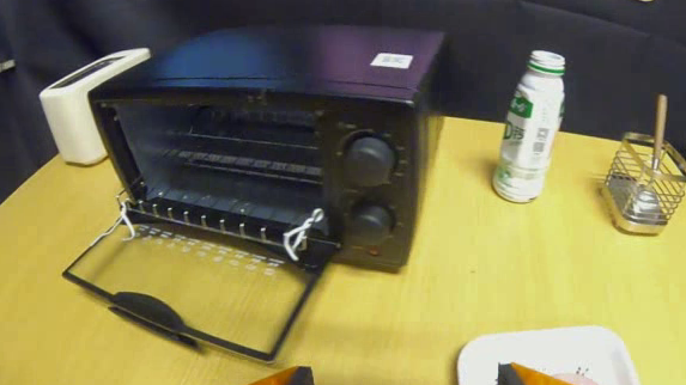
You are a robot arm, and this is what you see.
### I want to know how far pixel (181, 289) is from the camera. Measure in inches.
14.2 inches

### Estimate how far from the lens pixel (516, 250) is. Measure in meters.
0.383 meters

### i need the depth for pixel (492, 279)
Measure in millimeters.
355 millimeters

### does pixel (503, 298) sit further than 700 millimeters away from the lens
no

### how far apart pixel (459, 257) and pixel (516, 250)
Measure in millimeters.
65 millimeters

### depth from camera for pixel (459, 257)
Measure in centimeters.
38.5 centimeters

